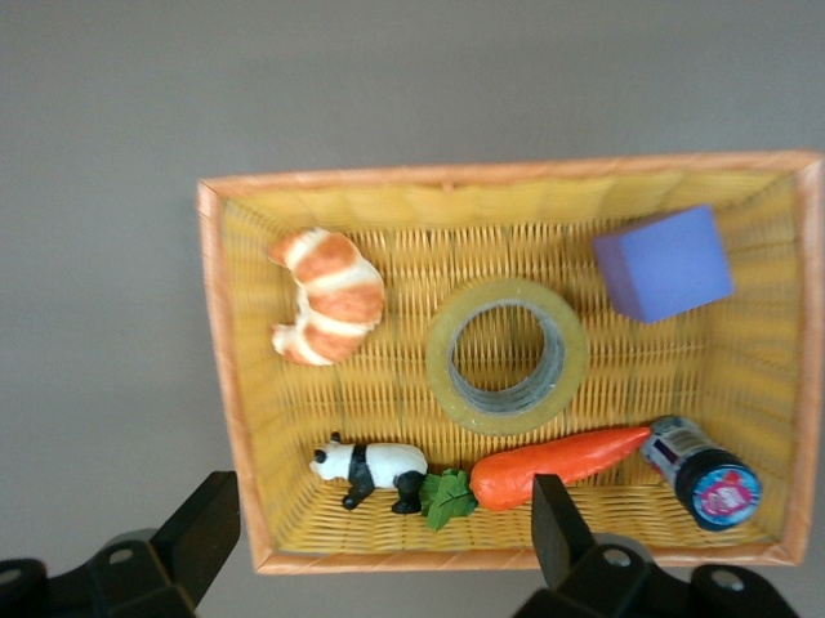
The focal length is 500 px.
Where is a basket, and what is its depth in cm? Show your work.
Location: (735, 363)
Edge pixels: (509, 166), (519, 568)
Apparent size = sqrt((519 - 509)^2 + (568 - 166)^2) = 402 px
Actual size: about 27.8 cm
Distance = focal length * actual size / apparent size = 500 * 27.8 / 402 = 34.6 cm
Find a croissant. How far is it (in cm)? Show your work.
Location: (339, 283)
Edge pixels: (325, 230), (329, 363)
Apparent size = sqrt((329 - 325)^2 + (363 - 230)^2) = 133 px
Actual size: about 9.4 cm
Distance = focal length * actual size / apparent size = 500 * 9.4 / 133 = 35.3 cm
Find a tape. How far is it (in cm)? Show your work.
Location: (513, 411)
Edge pixels: (426, 356), (587, 356)
Apparent size = 587 - 426 = 161 px
Actual size: about 11.1 cm
Distance = focal length * actual size / apparent size = 500 * 11.1 / 161 = 34.5 cm
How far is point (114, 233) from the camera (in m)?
0.388
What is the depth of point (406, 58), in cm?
36.3
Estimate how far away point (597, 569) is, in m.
0.102
